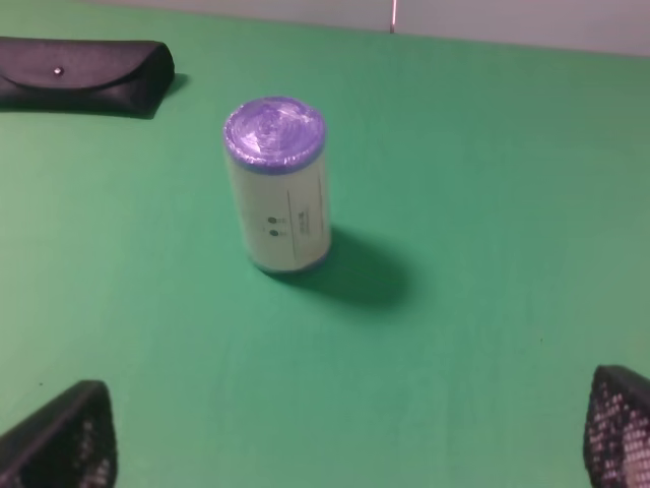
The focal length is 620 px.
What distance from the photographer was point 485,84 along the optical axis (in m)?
0.61

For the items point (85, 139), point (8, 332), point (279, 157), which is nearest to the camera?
point (279, 157)

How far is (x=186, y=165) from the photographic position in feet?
1.76

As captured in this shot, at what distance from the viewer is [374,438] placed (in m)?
0.37

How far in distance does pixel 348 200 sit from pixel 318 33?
25.8 cm

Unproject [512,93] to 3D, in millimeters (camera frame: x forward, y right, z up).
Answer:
(602, 179, 147)

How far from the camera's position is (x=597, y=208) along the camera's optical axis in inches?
19.65

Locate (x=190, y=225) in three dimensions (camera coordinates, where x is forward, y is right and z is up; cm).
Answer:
(49.1, -10.8, 1.6)

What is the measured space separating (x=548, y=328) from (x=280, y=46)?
0.41 metres

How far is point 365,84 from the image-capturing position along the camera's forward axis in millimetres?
614

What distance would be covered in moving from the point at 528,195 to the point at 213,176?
0.26 metres

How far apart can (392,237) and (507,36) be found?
1.008 feet

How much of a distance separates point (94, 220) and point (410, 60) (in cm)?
35.1

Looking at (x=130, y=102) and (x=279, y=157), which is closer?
(x=279, y=157)

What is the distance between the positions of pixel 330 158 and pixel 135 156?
171 mm

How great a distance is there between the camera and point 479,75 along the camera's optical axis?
0.62m

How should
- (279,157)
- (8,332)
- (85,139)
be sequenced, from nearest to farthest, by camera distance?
(279,157) < (8,332) < (85,139)

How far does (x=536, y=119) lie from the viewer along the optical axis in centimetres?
57.5

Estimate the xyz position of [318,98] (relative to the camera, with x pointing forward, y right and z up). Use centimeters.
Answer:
(59.9, -0.8, 14.2)

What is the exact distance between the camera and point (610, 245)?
1.554ft

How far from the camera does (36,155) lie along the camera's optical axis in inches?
21.43

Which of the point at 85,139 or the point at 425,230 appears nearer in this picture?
the point at 425,230

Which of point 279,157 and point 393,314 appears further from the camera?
point 393,314
